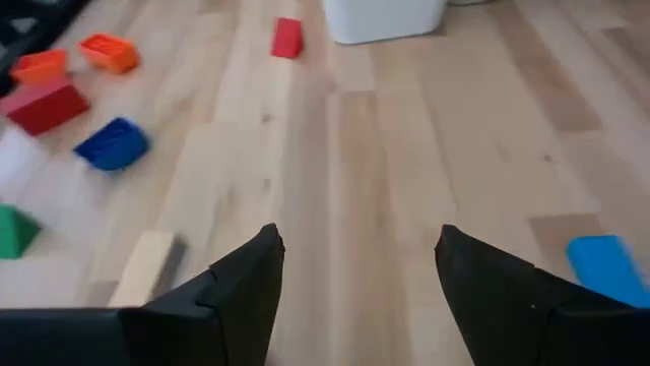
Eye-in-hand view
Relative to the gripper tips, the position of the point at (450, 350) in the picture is lower.
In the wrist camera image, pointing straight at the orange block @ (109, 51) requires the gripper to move up.
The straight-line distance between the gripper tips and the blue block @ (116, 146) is 0.244 m.
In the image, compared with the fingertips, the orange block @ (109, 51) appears higher.
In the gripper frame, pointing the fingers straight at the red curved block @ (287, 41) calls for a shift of 0.054 m left and 0.081 m up.
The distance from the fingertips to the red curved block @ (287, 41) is 0.301 m.
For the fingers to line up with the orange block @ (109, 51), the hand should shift 0.252 m left.
